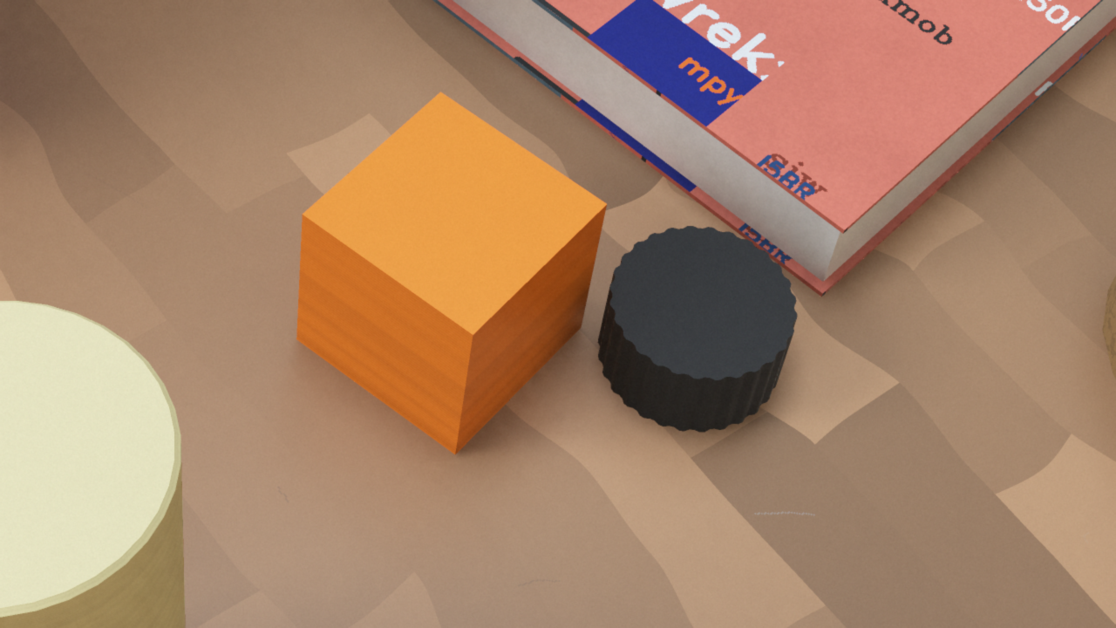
Q1. Give the depth of the block located at (446, 270) relative to the camera. No need to be exact.
A1. Roughly 37 centimeters

Q2. Can you tell how far the cap located at (696, 328) is from the camera? No need to be exact.
A2. Roughly 39 centimeters

Q3. Would point (881, 506) be more than 30 centimeters from the camera in this shot? True or false?
A3. True

Q4. distance from camera to point (80, 303)? No need to be exact.
A4. Roughly 40 centimeters

